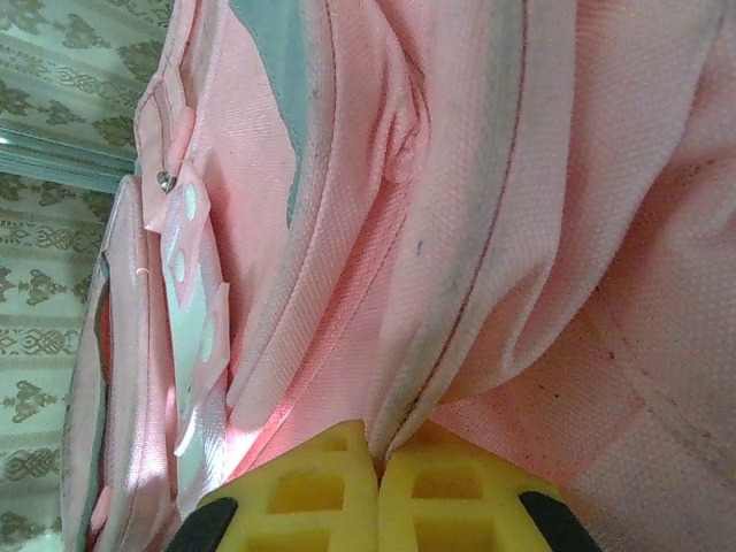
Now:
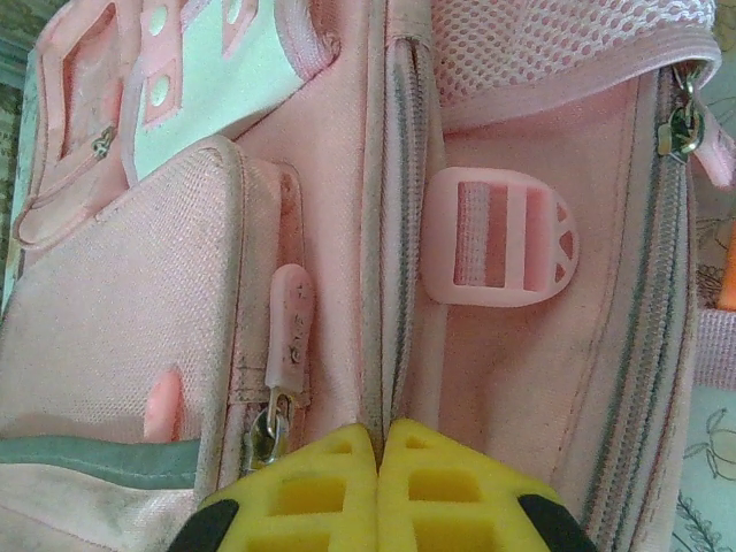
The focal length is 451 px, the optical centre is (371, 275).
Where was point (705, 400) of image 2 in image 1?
out of view
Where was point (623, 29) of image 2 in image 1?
out of view
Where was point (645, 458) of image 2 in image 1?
out of view
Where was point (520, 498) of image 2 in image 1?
on the gripper
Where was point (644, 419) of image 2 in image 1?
out of view
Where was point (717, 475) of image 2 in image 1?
out of view
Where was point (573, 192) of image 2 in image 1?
out of view
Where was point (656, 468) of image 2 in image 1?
out of view
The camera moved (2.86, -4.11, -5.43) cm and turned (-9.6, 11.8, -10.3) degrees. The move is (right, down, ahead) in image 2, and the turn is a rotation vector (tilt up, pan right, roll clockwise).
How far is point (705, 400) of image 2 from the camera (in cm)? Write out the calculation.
Same point in image 1: out of view, so can't triangulate
Depth by eye ≈ 12.8 cm
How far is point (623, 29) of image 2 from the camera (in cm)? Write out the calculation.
Same point in image 1: out of view, so can't triangulate
Depth by eye ≈ 10.5 cm
